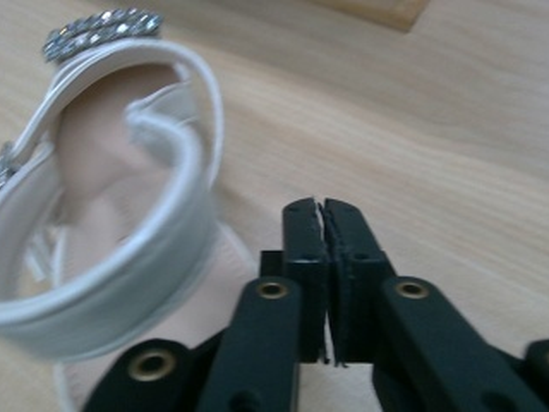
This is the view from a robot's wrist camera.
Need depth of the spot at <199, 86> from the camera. approximately 23 cm
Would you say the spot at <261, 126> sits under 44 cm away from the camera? yep
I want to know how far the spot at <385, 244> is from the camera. approximately 17 cm
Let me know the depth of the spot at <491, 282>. approximately 16 cm
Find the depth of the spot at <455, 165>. approximately 19 cm
